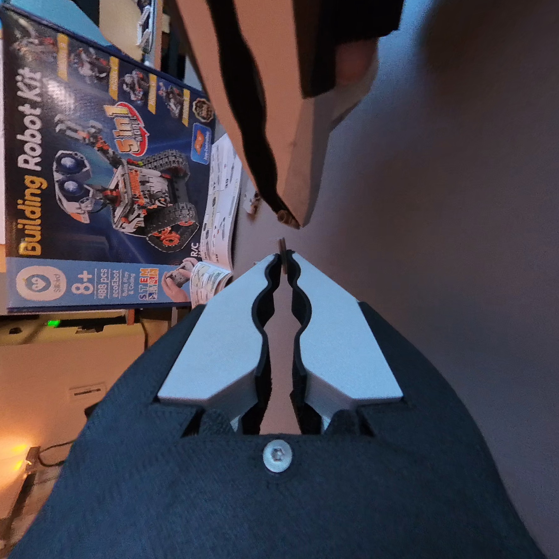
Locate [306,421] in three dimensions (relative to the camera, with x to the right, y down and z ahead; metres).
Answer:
(0.020, 0.105, 0.187)

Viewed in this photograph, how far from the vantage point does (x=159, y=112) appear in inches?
13.69

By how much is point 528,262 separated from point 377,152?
0.306ft

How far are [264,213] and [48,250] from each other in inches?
10.60

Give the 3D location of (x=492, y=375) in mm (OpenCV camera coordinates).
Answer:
(83, 37, 96)

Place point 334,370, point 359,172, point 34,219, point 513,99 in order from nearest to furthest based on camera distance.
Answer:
point 334,370, point 513,99, point 359,172, point 34,219

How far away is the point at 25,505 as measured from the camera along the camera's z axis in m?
4.833

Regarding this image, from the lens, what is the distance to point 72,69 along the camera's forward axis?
296mm

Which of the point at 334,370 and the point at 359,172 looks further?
the point at 359,172

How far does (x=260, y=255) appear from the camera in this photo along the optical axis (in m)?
0.259

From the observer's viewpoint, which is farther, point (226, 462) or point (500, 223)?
point (500, 223)

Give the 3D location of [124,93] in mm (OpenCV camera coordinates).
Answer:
(-193, -234, 325)

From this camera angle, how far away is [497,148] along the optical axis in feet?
0.320

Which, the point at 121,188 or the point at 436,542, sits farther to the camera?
the point at 121,188

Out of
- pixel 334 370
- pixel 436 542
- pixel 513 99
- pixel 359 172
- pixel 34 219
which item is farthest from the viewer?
pixel 34 219

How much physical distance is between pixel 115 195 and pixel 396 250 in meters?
0.356

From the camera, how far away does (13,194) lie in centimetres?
28.9

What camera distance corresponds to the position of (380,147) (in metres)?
0.143

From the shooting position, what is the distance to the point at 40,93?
0.938 feet

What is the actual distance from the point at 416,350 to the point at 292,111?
0.293ft

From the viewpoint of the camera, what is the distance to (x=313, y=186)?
4.58 inches

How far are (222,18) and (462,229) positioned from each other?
0.125m

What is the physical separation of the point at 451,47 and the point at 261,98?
89mm
